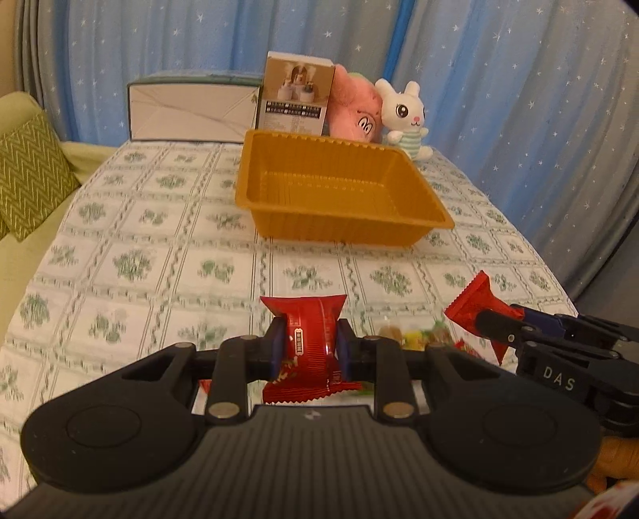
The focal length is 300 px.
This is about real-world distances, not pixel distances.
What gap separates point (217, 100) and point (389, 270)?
0.436 meters

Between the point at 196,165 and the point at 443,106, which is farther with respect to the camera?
the point at 443,106

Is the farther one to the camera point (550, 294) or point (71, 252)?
point (550, 294)

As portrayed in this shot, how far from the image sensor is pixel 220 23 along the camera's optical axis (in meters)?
0.655

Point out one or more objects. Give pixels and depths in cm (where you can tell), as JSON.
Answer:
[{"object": "white box", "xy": [191, 112], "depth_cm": 50.0}, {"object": "printed carton", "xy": [298, 98], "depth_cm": 53.2}, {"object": "zigzag cushion", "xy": [28, 175]}, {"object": "red snack packet", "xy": [307, 331], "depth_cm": 13.7}, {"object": "pink plush", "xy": [356, 109], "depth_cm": 57.4}, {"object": "empty orange tray", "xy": [339, 191], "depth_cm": 47.1}]

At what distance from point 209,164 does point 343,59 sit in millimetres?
497

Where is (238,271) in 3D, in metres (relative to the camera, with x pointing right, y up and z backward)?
(-0.080, -0.020, -0.319)

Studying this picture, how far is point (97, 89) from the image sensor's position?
2.624 ft

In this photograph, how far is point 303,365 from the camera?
129 mm

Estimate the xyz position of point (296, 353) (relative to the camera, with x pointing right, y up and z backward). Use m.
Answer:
(-0.007, -0.046, -0.130)

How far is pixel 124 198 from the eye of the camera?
0.369 meters

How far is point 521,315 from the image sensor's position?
0.180m

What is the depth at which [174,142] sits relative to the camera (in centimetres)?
52.5

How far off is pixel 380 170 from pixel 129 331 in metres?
0.447

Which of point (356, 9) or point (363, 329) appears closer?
point (363, 329)

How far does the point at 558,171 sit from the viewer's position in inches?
31.64

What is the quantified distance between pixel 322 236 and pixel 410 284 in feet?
0.404

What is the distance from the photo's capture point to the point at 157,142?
0.516 metres
